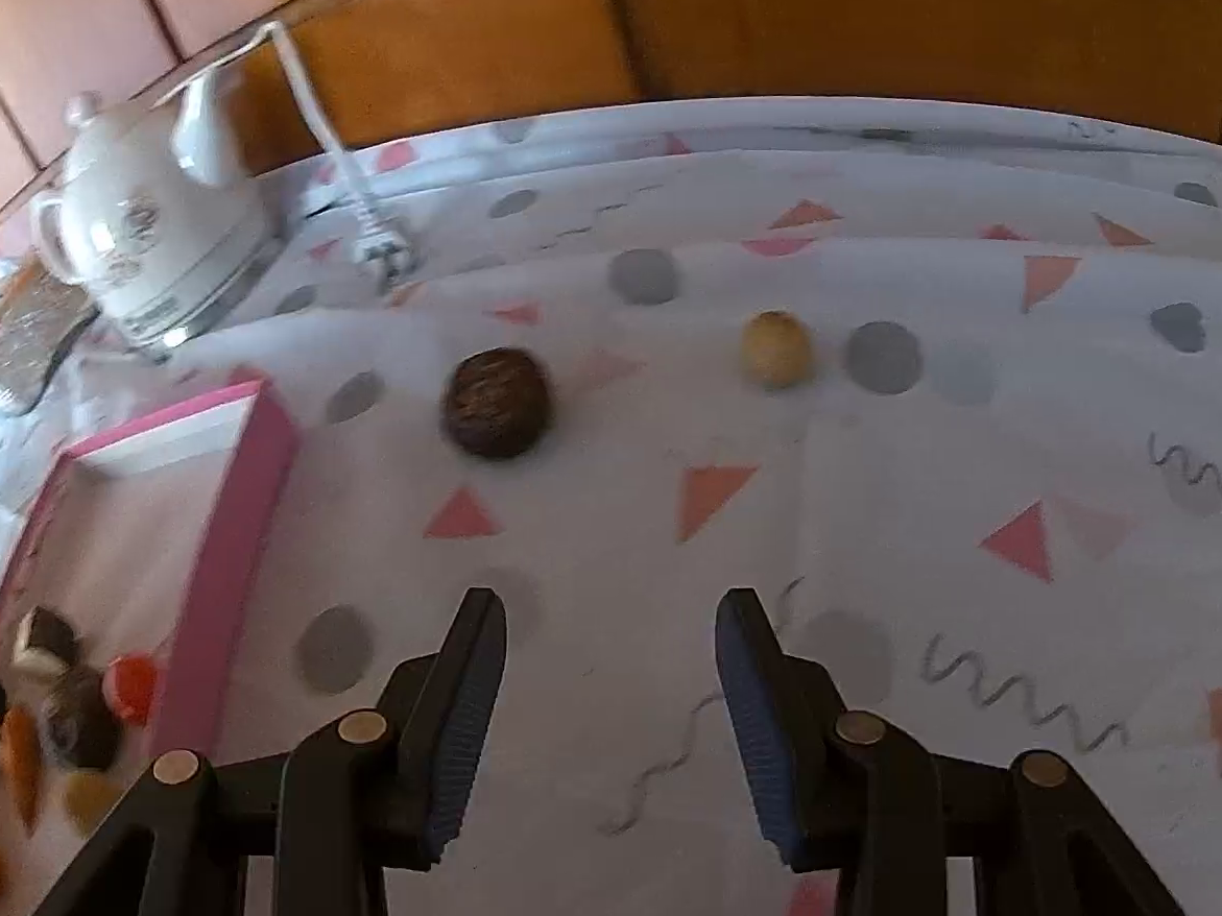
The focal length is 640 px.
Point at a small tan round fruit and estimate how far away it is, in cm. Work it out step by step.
Pixel: (776, 347)
Edges: (777, 311), (777, 389)
Span in the image = 389 - 311 = 78 px
Physical span ≈ 2.7 cm
Distance = focal length × physical span / span in the image = 640 × 2.7 / 78 = 22.2 cm
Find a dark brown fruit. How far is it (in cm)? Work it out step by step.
Pixel: (498, 399)
Edges: (497, 348), (497, 459)
Span in the image = 459 - 348 = 111 px
Physical span ≈ 4.1 cm
Distance = focal length × physical span / span in the image = 640 × 4.1 / 111 = 23.6 cm
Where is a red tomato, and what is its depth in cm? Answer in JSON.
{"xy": [133, 677], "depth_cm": 16.7}
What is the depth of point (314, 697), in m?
0.178
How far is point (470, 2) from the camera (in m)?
0.325
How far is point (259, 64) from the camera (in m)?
0.378
